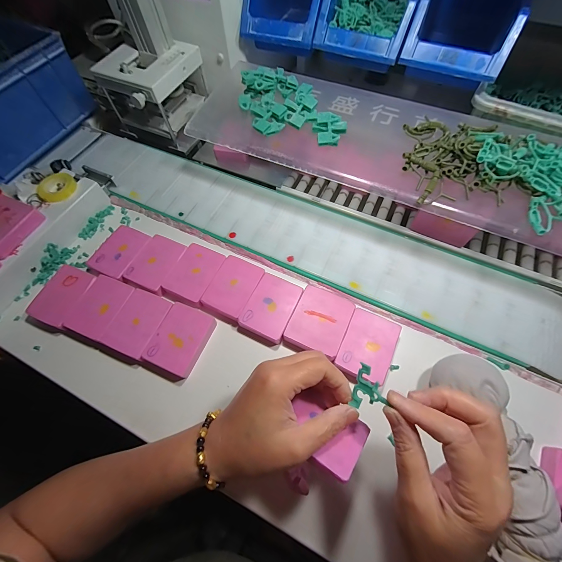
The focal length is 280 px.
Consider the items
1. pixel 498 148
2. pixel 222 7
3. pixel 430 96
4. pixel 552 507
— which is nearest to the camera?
pixel 552 507

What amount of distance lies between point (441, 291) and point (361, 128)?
249mm

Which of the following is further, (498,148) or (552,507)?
(498,148)

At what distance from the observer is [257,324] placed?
339 mm

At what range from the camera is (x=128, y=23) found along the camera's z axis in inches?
16.98

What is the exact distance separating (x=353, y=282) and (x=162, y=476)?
11.30 inches

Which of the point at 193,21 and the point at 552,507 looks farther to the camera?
the point at 193,21

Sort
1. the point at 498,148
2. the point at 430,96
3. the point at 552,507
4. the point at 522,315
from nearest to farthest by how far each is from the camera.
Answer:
1. the point at 552,507
2. the point at 498,148
3. the point at 522,315
4. the point at 430,96

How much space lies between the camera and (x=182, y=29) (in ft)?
1.513

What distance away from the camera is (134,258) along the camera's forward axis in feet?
1.264

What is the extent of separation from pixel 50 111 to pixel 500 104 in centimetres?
72.0

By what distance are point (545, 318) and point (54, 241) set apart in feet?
2.198

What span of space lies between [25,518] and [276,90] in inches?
21.60

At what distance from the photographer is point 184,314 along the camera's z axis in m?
0.349

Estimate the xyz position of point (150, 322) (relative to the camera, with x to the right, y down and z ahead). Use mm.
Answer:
(-163, 52, 343)

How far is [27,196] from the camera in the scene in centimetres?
40.7

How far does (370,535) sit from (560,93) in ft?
2.188

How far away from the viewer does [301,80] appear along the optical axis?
1.328ft

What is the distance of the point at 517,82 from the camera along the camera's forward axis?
1.515 feet

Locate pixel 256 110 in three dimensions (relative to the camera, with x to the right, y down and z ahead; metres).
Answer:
(-0.033, -0.233, 0.375)

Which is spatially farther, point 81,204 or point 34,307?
point 81,204

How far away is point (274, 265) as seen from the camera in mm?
396

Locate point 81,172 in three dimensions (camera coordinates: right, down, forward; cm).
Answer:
(-33.1, -18.0, 45.6)
